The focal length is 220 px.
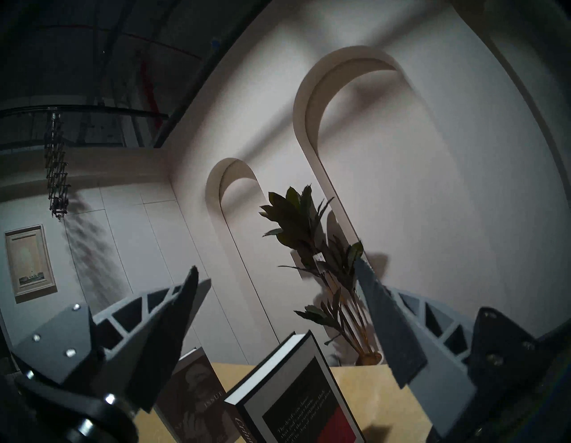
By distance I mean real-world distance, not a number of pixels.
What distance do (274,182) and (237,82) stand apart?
0.972 metres

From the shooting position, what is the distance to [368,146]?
4.791 ft

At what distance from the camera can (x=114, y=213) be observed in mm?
1984

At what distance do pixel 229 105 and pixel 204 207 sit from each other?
105.7 centimetres

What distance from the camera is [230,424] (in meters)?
0.484

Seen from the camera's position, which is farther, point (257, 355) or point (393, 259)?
point (257, 355)

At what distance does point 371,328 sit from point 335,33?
201.3 cm

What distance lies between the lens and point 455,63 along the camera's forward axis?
0.910 metres

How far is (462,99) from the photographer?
3.078 feet

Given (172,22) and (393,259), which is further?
(172,22)

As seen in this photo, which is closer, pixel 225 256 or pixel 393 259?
pixel 393 259

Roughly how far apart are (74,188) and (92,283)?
94.7 cm

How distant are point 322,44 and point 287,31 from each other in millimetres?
341

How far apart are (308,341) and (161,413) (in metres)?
0.396

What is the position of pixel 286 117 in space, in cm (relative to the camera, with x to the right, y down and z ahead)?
(3.0, -78.2, 157.3)

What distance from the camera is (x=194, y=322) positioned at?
7.020 feet

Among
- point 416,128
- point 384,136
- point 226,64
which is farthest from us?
point 226,64

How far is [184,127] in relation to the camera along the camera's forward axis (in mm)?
2333

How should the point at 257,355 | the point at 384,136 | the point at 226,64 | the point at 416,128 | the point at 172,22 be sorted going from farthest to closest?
the point at 172,22, the point at 257,355, the point at 226,64, the point at 384,136, the point at 416,128

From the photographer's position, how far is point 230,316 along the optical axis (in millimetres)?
2377

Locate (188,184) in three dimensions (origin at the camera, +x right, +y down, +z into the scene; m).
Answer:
(-1.078, -0.438, 2.424)

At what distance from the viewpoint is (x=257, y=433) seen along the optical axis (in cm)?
22.5

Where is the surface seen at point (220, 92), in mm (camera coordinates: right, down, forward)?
(-579, -1213, 1923)
